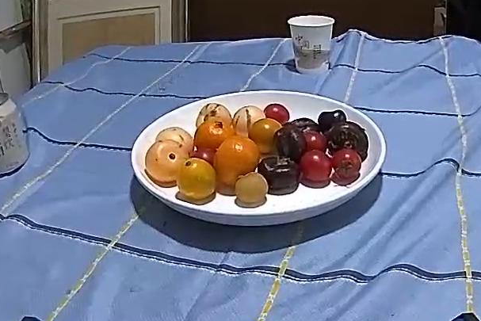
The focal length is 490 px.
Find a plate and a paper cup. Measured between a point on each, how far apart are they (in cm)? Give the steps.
Plate: at (303, 103), depth ≈ 58.8 cm
Paper cup: at (311, 31), depth ≈ 72.8 cm
Difference in the image plane ≈ 14.2 cm
Depth difference = 72.8 - 58.8 = 14.0 cm
Distance = √(difference in the image plane² + depth difference²) = √(14.2² + 14.0²) = 19.9 cm
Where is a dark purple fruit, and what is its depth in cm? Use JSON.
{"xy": [280, 174], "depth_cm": 45.8}
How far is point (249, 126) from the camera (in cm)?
54.5
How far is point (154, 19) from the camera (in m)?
1.618
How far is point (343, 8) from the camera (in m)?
1.520
